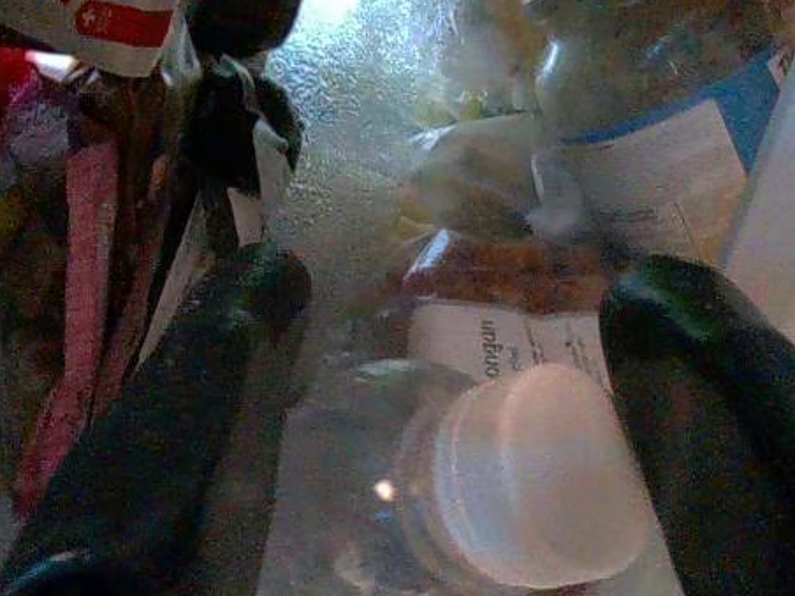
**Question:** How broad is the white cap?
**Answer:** ~0.028 metres.

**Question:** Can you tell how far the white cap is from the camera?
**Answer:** ~0.089 metres.

